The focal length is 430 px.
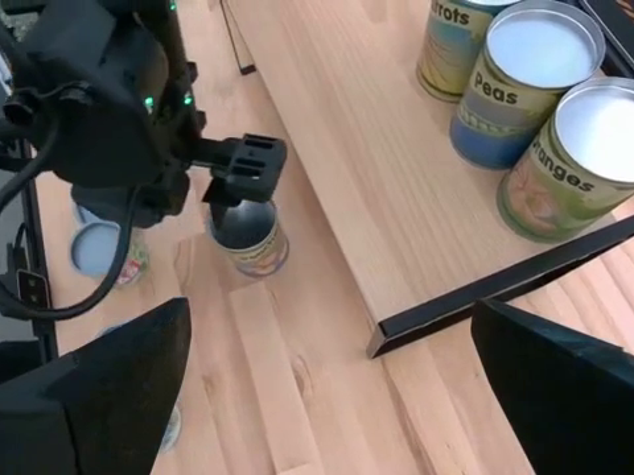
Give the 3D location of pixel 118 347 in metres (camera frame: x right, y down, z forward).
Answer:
(-0.035, 0.019, 0.074)

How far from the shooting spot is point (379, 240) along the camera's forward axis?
0.327 m

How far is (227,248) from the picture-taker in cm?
38.6

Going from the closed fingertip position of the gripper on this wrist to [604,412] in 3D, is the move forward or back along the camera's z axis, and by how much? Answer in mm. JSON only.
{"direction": "back", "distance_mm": 39}

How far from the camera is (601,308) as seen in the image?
44.5 cm

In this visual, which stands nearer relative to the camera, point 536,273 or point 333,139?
point 536,273

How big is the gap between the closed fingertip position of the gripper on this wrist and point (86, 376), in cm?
6.1

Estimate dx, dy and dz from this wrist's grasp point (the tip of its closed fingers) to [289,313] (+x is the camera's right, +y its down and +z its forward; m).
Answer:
(-0.035, 0.062, 0.350)

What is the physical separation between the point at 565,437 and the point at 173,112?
0.265m

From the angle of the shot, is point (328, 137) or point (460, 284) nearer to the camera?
point (460, 284)

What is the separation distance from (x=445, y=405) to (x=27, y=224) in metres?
0.524

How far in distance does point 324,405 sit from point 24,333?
4.160 ft

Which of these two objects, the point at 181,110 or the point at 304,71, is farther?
the point at 304,71

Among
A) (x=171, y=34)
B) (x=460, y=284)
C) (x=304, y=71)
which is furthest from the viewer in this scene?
(x=304, y=71)

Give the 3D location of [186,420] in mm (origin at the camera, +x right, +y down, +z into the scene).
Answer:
(-132, 186, 428)

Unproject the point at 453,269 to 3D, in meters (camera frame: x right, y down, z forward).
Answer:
(0.099, 0.023, 0.315)

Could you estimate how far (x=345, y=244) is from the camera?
0.327 meters

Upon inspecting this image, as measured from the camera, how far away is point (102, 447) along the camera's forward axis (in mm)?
64

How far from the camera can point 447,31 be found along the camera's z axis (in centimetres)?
31.2

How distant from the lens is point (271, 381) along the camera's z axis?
43.7 cm

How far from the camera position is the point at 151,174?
225 mm

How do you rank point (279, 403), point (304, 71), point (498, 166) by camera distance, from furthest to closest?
point (279, 403)
point (304, 71)
point (498, 166)

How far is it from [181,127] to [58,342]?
324 mm

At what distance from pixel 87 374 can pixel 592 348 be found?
8.6 cm

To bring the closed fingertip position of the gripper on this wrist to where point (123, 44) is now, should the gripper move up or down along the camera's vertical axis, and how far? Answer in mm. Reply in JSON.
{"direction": "up", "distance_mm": 112}

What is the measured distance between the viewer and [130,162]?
0.215m

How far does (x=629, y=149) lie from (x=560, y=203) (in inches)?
1.76
